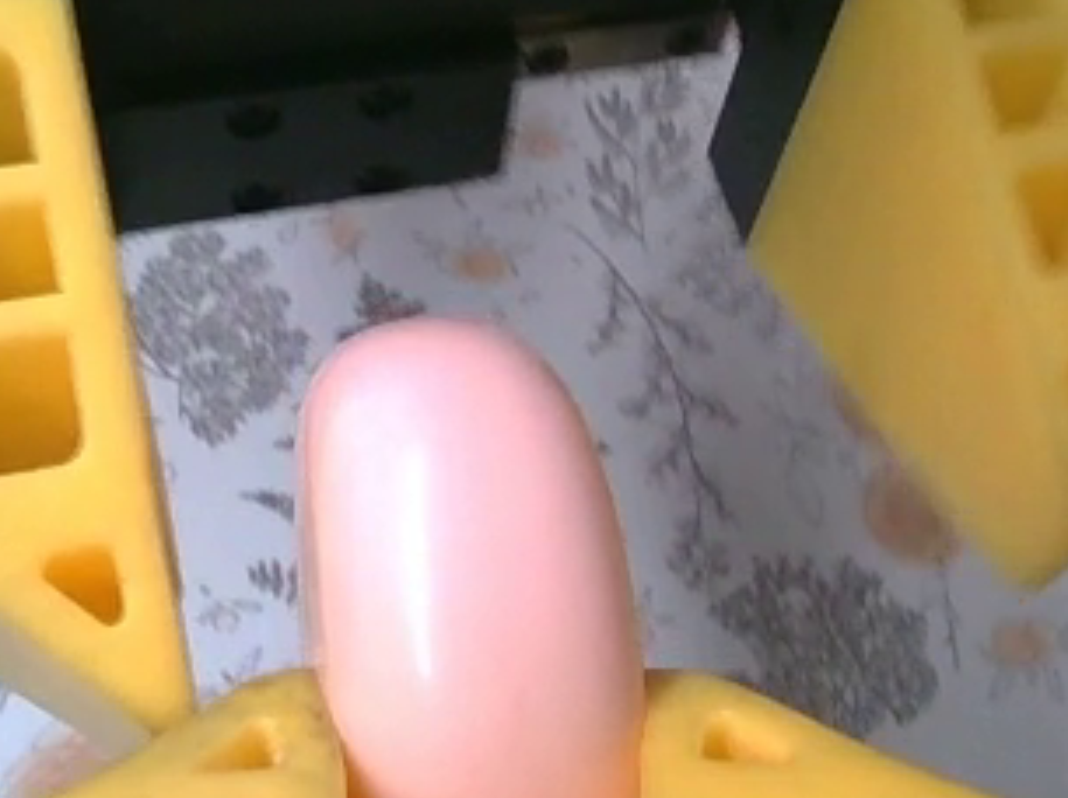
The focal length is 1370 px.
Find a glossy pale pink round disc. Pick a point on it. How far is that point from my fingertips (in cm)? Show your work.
Where the fingertips would meet: at (486, 754), depth ≈ 9.3 cm
Glossy pale pink round disc: at (470, 617), depth ≈ 7.9 cm
Forward = object depth - fingertip depth = 7.9 - 9.3 = -1.4 cm
Right of the fingertips ≈ -0.1 cm
Down from the fingertips ≈ -1.3 cm
Straight-line distance = √(forward² + right² + down²) = √((-1.4)² + (-0.1)² + (-1.3)²) = 1.9 cm
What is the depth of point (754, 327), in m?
0.423
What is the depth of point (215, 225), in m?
0.423
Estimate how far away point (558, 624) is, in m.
0.080
